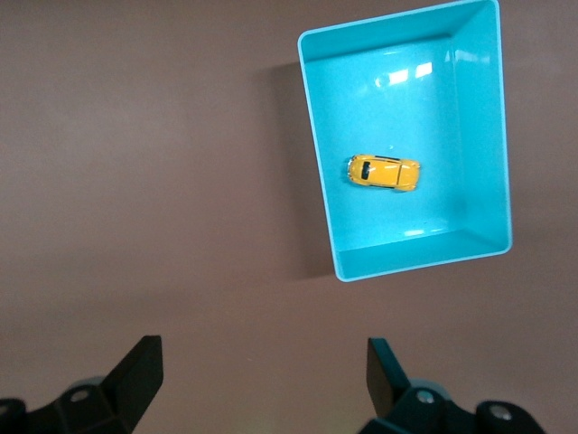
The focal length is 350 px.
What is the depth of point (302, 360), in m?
0.616
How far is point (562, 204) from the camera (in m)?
0.564
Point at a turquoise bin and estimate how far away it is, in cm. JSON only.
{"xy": [406, 85], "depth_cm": 52.4}
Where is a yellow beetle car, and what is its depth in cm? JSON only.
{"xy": [376, 171], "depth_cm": 52.0}
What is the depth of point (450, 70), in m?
0.519
